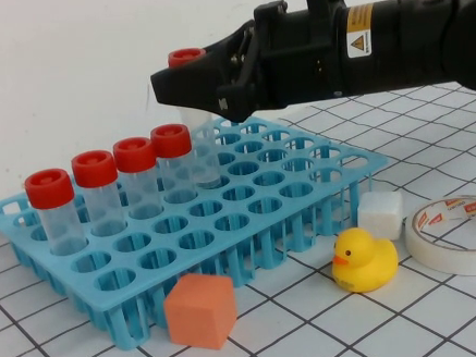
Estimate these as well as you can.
(1) Would panning the wrist camera slightly left bring the test tube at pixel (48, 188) nearer the image centre?
Options: no | yes
Solution: yes
(2) Does moving the test tube rightward, as the camera sees it, eat into the gap between it and the tape roll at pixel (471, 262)?
Options: no | yes
Solution: yes
(3) Using only one horizontal arrow key, which one, left or right, walks a crosshair from the yellow duck onto the tape roll?
Options: right | left
Solution: right
(4) If detections are sorted by top-left-origin y in ascending order, which comes first, the test tube or the yellow duck?
Options: the yellow duck | the test tube
Solution: the test tube
(5) Would taping a card over the right half of the image leave the yellow duck mostly uncovered?
Options: yes | no
Solution: no
